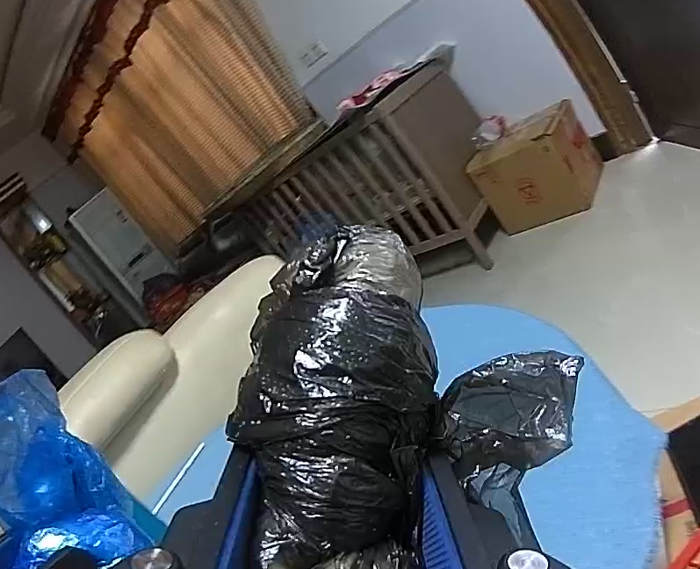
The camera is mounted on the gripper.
Euclidean the knotted black bag near <336, 471>–the spot at <506, 292>	2.0 m
the spot at <409, 25> depth	2.4 m
